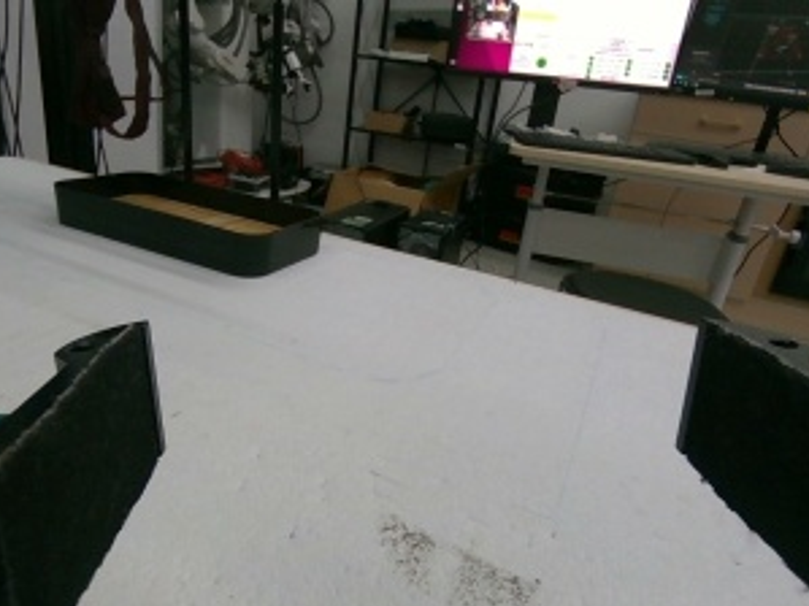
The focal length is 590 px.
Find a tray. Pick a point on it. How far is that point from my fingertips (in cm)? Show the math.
Where the fingertips would meet: pixel (402, 358), depth ≈ 11.2 cm
Tray: pixel (244, 236), depth ≈ 38.3 cm
Ahead = object depth - fingertip depth = 38.3 - 11.2 = 27.1 cm
Right of the fingertips ≈ -8.1 cm
Down from the fingertips ≈ -6.3 cm
Total distance = √(ahead² + right² + down²) = √(27.1² + (-8.1)² + (-6.3)²) = 29.0 cm
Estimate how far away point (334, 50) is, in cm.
313.8
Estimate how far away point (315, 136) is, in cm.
333.1
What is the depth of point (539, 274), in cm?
253.5
